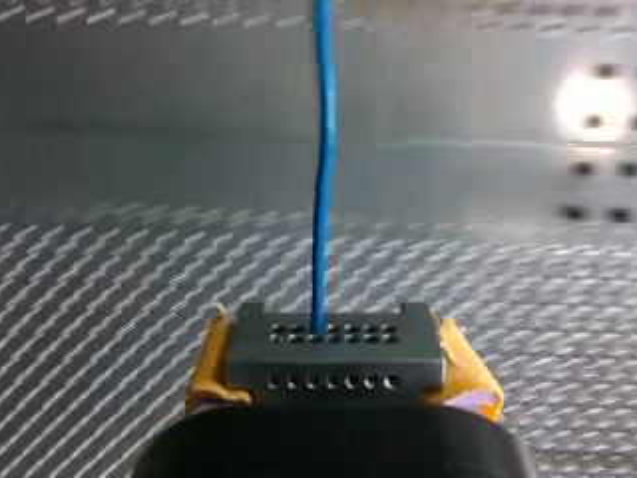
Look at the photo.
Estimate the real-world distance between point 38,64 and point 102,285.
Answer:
Best guess: 154 mm.
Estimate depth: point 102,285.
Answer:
Looks like 434 mm.
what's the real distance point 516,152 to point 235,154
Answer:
They're about 185 mm apart.
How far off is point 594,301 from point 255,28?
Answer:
About 294 mm.
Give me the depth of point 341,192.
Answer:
407 mm.
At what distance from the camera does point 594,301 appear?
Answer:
That's 418 mm.
